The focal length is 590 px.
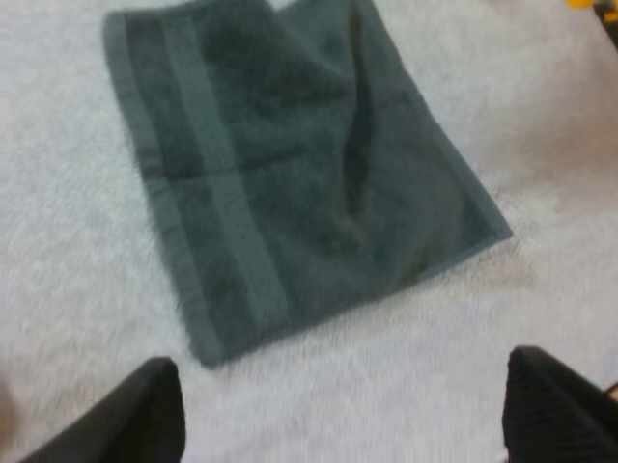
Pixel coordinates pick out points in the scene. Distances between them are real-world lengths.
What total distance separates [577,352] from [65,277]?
0.411 metres

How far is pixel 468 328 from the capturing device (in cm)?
47.7

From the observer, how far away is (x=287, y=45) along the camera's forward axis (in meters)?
0.493

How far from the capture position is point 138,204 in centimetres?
41.1

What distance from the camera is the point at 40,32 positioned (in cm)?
42.0

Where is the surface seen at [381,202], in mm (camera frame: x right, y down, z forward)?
(49, -33, 480)

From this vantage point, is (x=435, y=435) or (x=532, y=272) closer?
(x=435, y=435)

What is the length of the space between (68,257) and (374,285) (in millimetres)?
219

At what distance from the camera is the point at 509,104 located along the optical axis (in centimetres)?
56.4

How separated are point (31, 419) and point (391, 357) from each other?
0.802ft

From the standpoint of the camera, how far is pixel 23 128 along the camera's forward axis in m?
0.397

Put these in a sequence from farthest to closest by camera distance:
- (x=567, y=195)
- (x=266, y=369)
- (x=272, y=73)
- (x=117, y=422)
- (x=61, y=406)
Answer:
1. (x=567, y=195)
2. (x=272, y=73)
3. (x=266, y=369)
4. (x=61, y=406)
5. (x=117, y=422)

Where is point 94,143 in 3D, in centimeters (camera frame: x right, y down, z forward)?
(-15.8, -6.9, 41.2)

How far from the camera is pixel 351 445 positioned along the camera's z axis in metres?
0.415

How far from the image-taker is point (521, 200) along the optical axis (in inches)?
21.08

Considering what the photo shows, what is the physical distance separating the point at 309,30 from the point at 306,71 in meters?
0.042

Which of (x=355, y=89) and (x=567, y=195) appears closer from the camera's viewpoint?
(x=355, y=89)

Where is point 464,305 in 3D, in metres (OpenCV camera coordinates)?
(0.117, 0.051, 0.481)

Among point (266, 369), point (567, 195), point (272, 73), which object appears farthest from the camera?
point (567, 195)

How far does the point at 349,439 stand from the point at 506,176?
0.277 meters

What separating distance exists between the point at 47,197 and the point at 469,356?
331 mm

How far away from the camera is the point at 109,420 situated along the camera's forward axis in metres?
0.076

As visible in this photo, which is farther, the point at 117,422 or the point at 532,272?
the point at 532,272
